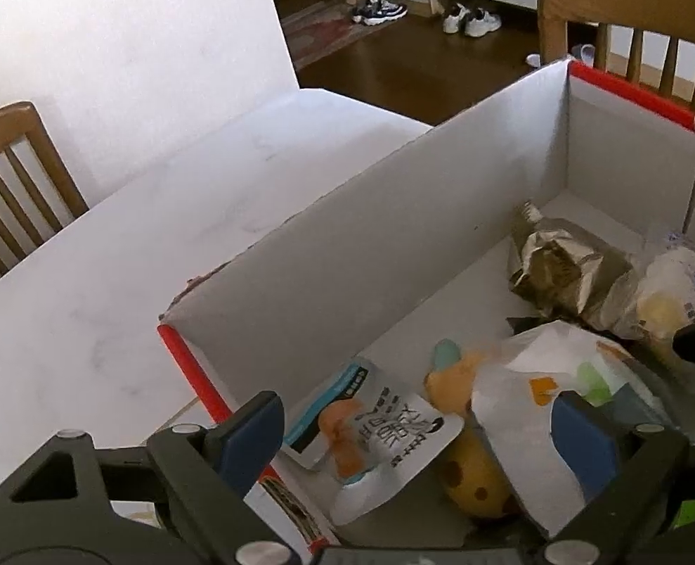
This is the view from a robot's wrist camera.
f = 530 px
Question: Of the two, the spot at pixel (128, 42) and the spot at pixel (307, 55), which is closest to the camera?
Answer: The spot at pixel (128, 42).

Question: Could you estimate how far the spot at pixel (244, 63) is from the camera (inches)?
Answer: 45.5 inches.

Question: Where in the image do you see the yellow spotted plush toy, and how far from the camera (in inches)?
Answer: (473, 474), 8.0 inches

Question: Locate a snack pouch and estimate the distance from the camera (inches).
Answer: (375, 432), 9.2 inches

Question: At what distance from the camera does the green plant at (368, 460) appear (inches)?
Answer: There isn't a green plant in this view.

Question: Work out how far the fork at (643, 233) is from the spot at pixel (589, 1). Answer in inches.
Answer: I can't see the fork here.

